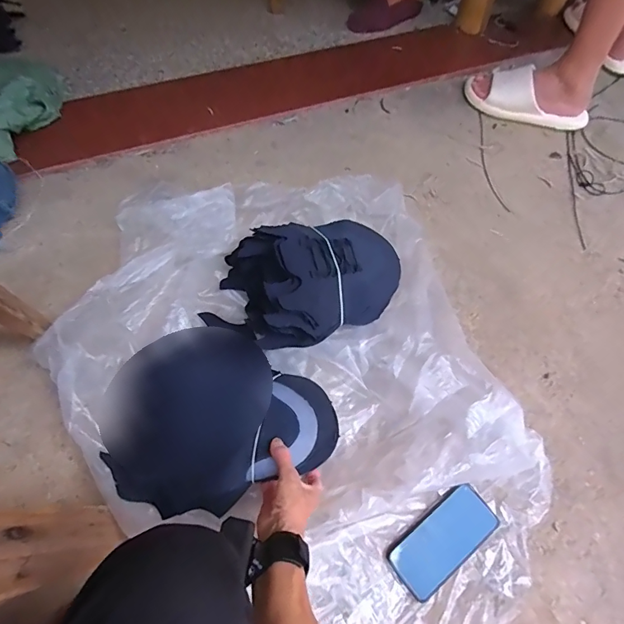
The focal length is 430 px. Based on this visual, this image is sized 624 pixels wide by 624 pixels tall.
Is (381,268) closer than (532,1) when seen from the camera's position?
Yes

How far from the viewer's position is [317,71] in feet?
3.516

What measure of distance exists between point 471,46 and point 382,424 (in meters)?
1.022

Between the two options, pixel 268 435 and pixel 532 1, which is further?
pixel 532 1

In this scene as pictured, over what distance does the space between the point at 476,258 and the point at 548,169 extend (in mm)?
305

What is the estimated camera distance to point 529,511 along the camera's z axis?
60.8 cm

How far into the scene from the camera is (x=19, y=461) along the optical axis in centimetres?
62.0

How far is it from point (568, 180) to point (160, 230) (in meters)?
0.849

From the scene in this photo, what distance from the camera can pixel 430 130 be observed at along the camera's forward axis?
0.960 meters

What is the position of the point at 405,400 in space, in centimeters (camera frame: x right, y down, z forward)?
(14.1, 13.3, 64.5)

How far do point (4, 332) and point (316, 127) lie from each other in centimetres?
70.2

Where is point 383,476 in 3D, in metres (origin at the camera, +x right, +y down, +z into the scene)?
(0.100, 0.230, 0.600)

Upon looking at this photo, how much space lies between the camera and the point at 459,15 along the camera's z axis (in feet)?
3.649

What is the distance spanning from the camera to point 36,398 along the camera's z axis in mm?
650

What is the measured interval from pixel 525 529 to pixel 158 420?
55.2cm

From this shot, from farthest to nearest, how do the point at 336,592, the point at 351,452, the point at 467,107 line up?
the point at 467,107 > the point at 351,452 > the point at 336,592

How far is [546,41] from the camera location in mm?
1168

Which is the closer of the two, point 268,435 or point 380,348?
point 268,435

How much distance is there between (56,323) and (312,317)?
0.371 metres

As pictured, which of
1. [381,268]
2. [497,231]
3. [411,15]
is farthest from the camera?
[411,15]

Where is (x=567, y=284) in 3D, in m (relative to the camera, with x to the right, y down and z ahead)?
(0.488, -0.052, 0.817)

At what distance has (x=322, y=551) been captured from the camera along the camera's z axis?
556 millimetres

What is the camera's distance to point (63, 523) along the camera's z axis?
433 millimetres
